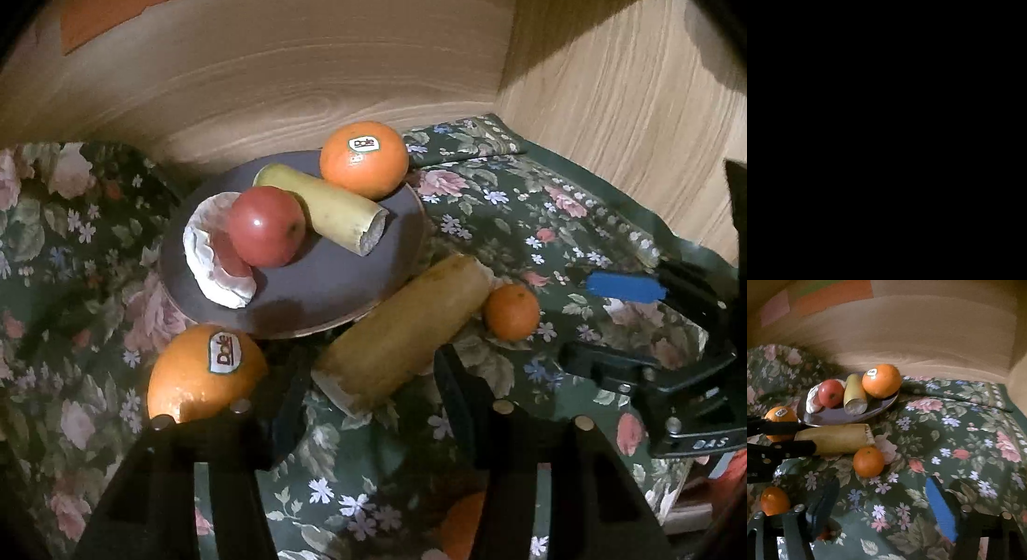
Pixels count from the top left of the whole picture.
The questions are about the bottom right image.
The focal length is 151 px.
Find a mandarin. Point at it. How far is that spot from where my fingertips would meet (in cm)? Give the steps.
Where the fingertips would meet: at (883, 482), depth ≈ 12.9 cm
Mandarin: at (868, 461), depth ≈ 14.9 cm
Forward = object depth - fingertip depth = 14.9 - 12.9 = 2.0 cm
Right of the fingertips ≈ -1.4 cm
Down from the fingertips ≈ -1.6 cm
Distance = sqrt(forward^2 + right^2 + down^2) = sqrt(2.0^2 + (-1.4)^2 + (-1.6)^2) = 2.9 cm
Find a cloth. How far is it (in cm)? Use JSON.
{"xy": [971, 438], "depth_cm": 18.7}
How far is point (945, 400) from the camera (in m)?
0.250
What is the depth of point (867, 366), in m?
0.341
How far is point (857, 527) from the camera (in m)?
0.122
